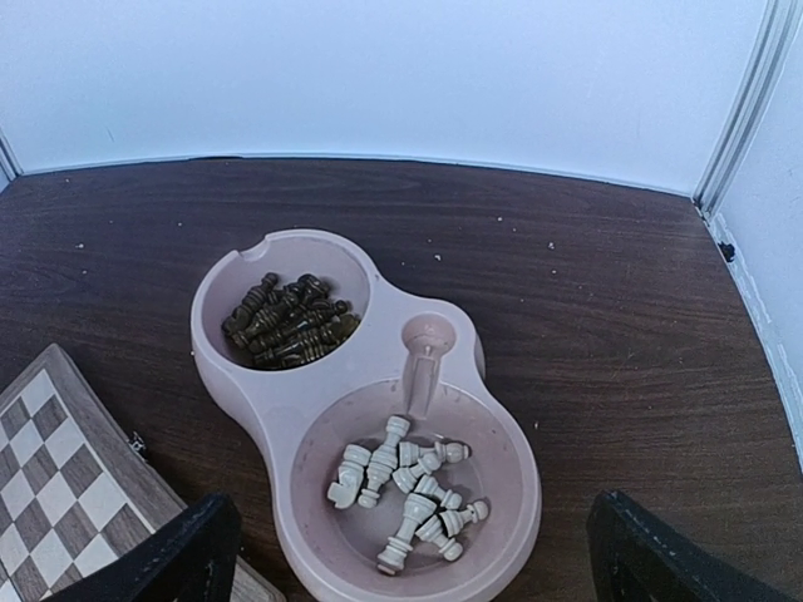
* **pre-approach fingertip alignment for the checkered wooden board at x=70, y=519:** Left by 0.222 m, then down by 0.122 m
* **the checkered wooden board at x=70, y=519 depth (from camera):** 0.190 m
